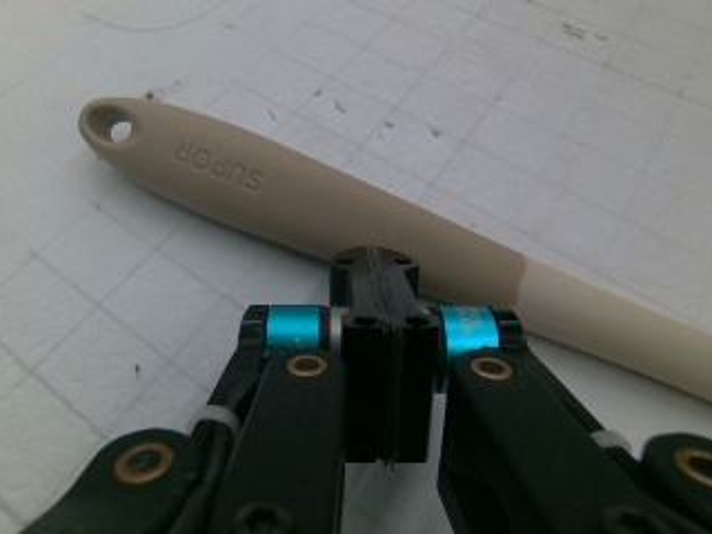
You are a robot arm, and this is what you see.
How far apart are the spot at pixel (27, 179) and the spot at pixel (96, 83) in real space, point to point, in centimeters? 4.1 centimeters
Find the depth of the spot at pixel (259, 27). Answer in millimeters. 167 millimeters
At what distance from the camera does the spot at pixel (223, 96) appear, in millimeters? 149 millimeters
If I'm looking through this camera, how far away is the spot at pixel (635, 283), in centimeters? 12.4 centimeters
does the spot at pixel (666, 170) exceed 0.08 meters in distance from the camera Yes
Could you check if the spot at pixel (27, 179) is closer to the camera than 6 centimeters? No
